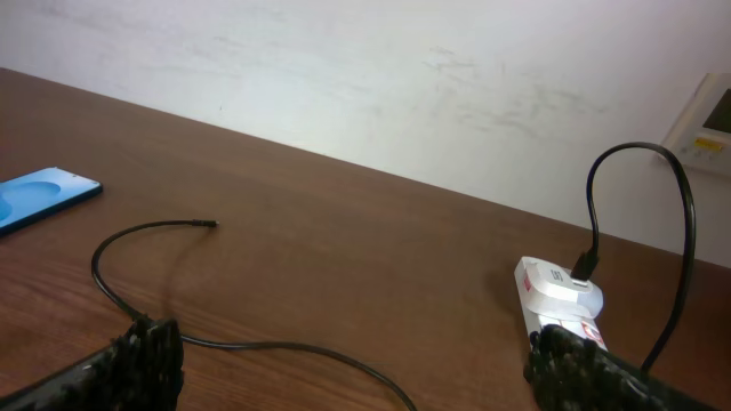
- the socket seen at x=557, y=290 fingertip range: 31 cm
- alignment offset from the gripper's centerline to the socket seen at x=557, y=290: 18 cm right, 14 cm down
